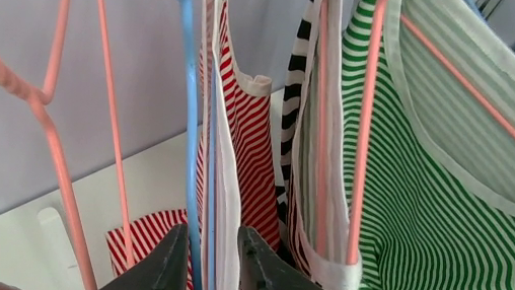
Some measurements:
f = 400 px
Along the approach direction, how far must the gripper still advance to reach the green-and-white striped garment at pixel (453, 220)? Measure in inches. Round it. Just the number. 5
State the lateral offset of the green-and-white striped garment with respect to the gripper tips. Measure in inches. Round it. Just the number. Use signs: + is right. +8
